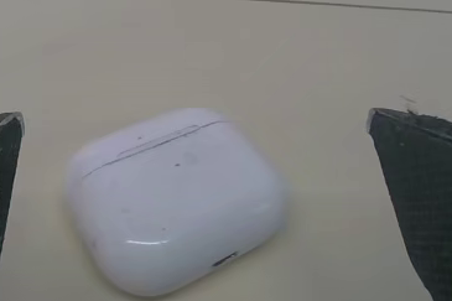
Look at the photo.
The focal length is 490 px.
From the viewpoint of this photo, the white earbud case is 13.3 cm away.
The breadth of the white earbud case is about 5.8 cm.
